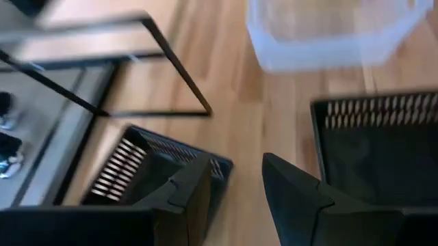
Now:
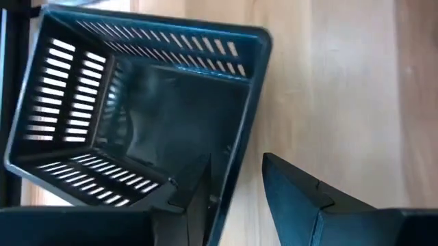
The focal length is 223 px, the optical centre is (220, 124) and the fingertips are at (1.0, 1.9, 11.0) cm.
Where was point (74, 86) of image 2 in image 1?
[125, 165]
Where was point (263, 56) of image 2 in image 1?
[228, 173]
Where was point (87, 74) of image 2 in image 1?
[134, 159]
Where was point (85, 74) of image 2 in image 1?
[132, 159]
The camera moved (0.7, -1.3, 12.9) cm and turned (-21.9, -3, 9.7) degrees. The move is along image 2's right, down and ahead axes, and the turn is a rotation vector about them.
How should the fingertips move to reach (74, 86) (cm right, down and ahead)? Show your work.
Same point in image 1: (125, 165)
Lens distortion: small
Without the rotation = (125, 165) rotated by (21.9, 3, -9.7) degrees = (140, 93)
Parallax in x = 140 - 74 = 66 px
Pixels from centre = 140 - 220 = -80 px
Depth = (focal length · move right - pixels from centre · move ahead) / parallax = (223 · 0.7 - (-80) · 12.9) / 66 = (156.1 - (-1032)) / 66 = 1188.1 / 66 = 18.0 cm
Right of the camera ≈ -11.9 cm
Down from the camera ≈ -3.2 cm
Offset = (right, down, depth) - fingertips = (-11.9, -3.2, 18.0) - (1.0, 1.9, 11.0) = (-12.9, -5.1, 7.0) cm
Would the fingertips close on that exact spot? no
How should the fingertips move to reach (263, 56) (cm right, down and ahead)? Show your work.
Same point in image 1: (228, 173)
Lens distortion: small, but the parallax is too slight for a reliable depth
Estimated depth ≈ 9.6 cm
Right of the camera = (x - centre x) · depth / focal length = (263 - 220) · 9.6 / 223 = 1.9 cm
Down from the camera = (y - centre y) · depth / focal length = (56 - 124) · 9.6 / 223 = -2.9 cm
Offset = (right, down, depth) - fingertips = (1.9, -2.9, 9.6) - (1.0, 1.9, 11.0) = (0.9, -4.8, -1.4) cm
Would the fingertips close on that exact spot? no
